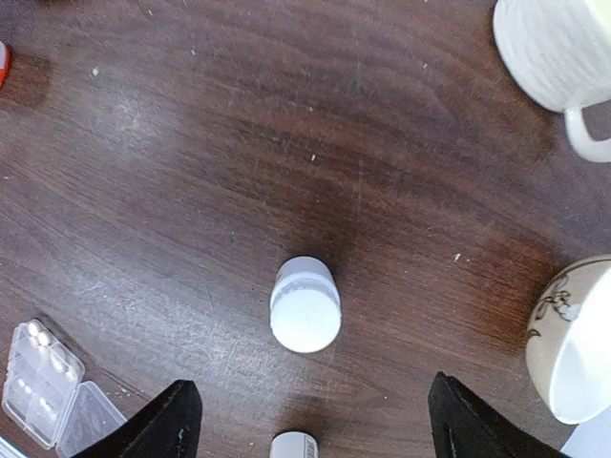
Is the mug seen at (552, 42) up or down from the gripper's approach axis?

Up.

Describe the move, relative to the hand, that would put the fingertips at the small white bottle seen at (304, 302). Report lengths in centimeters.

Left: 0.4cm, then up: 0.8cm, then forward: 4.2cm.

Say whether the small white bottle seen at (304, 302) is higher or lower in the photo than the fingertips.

Higher.

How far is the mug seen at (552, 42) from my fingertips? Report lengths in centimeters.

20.9cm.

